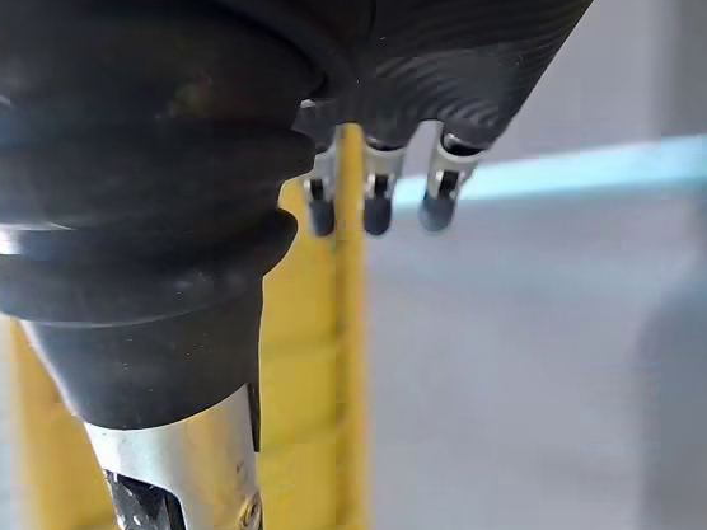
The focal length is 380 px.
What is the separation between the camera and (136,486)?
0.07 m

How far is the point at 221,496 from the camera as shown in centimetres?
7.9

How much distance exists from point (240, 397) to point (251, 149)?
51 mm

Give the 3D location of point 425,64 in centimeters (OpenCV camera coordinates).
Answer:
(1.5, -4.2, 8.2)

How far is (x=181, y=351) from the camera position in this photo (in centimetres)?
6.5

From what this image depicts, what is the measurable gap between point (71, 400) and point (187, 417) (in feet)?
0.08

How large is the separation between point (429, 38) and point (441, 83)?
1.5 cm

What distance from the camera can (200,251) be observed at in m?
0.06

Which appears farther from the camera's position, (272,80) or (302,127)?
(302,127)

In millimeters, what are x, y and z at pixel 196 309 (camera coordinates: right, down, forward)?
(-27, 8, 63)

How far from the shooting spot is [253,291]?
0.07 metres

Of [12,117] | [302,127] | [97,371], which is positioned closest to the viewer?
[12,117]

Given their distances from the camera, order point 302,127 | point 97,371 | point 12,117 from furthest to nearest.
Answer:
1. point 302,127
2. point 97,371
3. point 12,117

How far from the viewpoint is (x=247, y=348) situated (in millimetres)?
76

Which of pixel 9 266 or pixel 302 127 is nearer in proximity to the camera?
pixel 9 266

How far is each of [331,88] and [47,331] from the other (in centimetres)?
6.8

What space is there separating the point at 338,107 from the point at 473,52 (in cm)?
3.2

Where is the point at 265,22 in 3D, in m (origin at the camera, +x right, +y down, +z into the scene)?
(-0.012, -0.032, 0.050)

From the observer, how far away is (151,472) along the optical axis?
2.81 inches

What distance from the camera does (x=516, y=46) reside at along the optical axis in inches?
3.20

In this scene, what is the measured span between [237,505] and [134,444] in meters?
0.03

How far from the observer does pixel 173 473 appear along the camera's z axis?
0.236 feet
